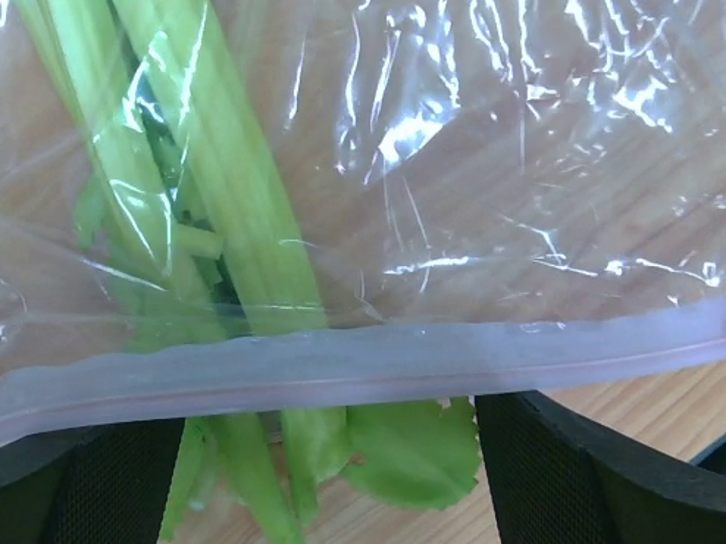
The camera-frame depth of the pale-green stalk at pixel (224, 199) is 0.138 meters.
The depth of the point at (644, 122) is 0.176 meters.
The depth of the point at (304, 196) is 0.160 meters.
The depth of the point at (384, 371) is 0.129 meters.
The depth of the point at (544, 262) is 0.173 meters.
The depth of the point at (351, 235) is 0.162 meters.
